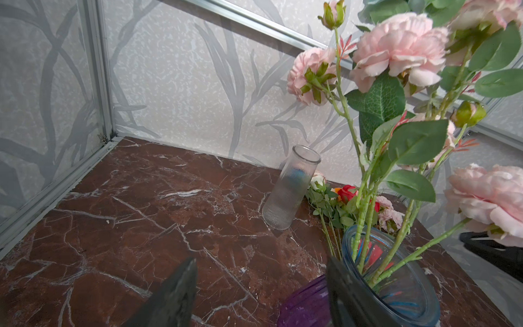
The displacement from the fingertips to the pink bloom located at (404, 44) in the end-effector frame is 5.1 inches to the right, 4.0 inches up and 5.0 inches forward.
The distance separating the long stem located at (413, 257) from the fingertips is 9.1 inches.
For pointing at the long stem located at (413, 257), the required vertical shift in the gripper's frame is down.
